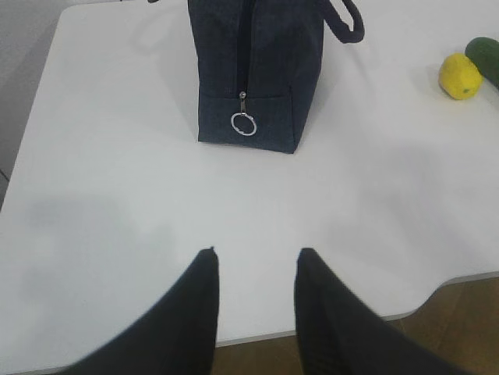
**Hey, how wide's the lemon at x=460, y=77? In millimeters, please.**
58

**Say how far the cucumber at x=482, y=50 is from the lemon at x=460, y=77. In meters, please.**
0.072

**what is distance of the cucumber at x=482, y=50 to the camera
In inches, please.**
20.7

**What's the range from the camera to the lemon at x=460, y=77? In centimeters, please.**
49.3

